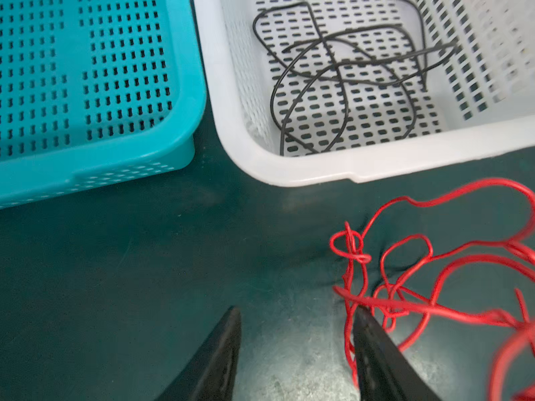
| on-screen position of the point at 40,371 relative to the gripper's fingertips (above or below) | below |
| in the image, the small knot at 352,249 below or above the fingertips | above |
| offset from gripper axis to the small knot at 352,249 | right 5.4 centimetres, down 4.7 centimetres |
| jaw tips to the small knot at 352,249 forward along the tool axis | 9.9 centimetres |
